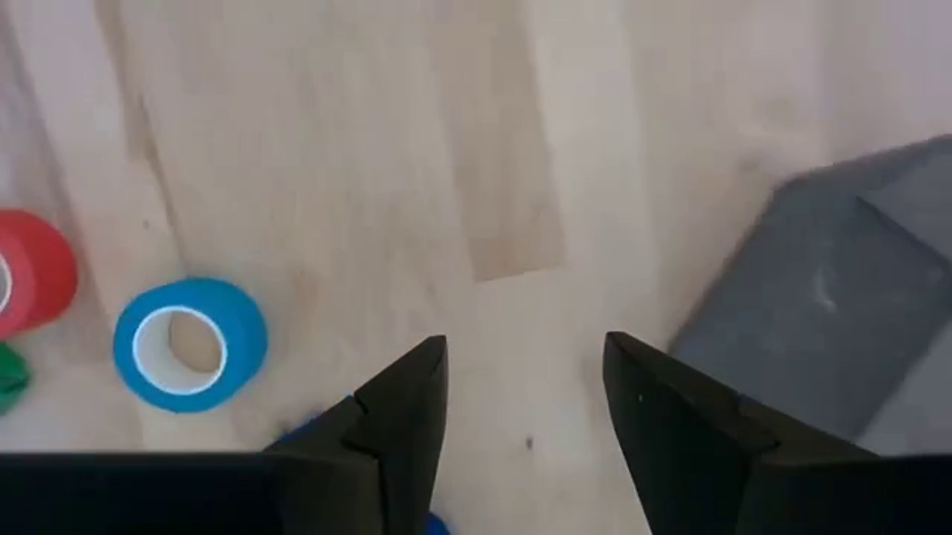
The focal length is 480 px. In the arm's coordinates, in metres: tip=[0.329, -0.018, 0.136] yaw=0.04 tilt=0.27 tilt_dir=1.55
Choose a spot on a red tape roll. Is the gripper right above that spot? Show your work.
Red tape roll: at (37, 260)
Where the gripper would land: (492, 281)
Gap right in the image ≈ -0.210 m
Gap up in the image ≈ 0.012 m
Image right, in the arm's axes = (cos(yaw), sin(yaw)) = (cos(0.04), sin(0.04)) = (0.999, 0.040)
Image up, in the arm's axes = (-sin(yaw), cos(yaw)) = (-0.040, 0.999)
Move = gap right · image right + gap up · image up = -0.210 · (0.999, 0.040) + 0.012 · (-0.040, 0.999) = (-0.210, 0.004) m
Target = tip + move = (0.329, -0.018) + (-0.210, 0.004) = (0.119, -0.014) m
Distance to move = √((-0.210)² + 0.004²) = 0.210 m
Lined up (within 0.02 m)? 0.210 ≥ 0.02, so no
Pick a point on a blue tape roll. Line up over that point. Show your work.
Blue tape roll: at (180, 388)
Where the gripper would land: (492, 281)
Gap right in the image ≈ -0.147 m
Gap up in the image ≈ -0.047 m
Image right, in the arm's axes = (cos(yaw), sin(yaw)) = (cos(0.04), sin(0.04)) = (0.999, 0.040)
Image up, in the arm's axes = (-sin(yaw), cos(yaw)) = (-0.040, 0.999)
Move = gap right · image right + gap up · image up = -0.147 · (0.999, 0.040) + (-0.047) · (-0.040, 0.999) = (-0.145, -0.053) m
Target = tip + move = (0.329, -0.018) + (-0.145, -0.053) = (0.184, -0.071) m
Distance to move = √((-0.145)² + (-0.053)²) = 0.154 m
Lined up to begin with (within 0.02 m)? 0.154 ≥ 0.02, so no
